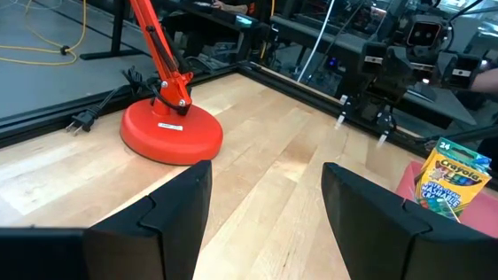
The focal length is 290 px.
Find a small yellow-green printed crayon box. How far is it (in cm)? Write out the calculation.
Pixel: (454, 177)
Endpoints: (444, 199), (466, 147)
Apparent size = √((466 - 444)² + (199 - 147)²) = 56 px
Physical size ≈ 8.7 cm
Depth = focal length · physical size / apparent size = 290 · 8.7 / 56 = 45.1 cm
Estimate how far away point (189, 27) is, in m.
2.529
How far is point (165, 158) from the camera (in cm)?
36.6
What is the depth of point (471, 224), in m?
0.443
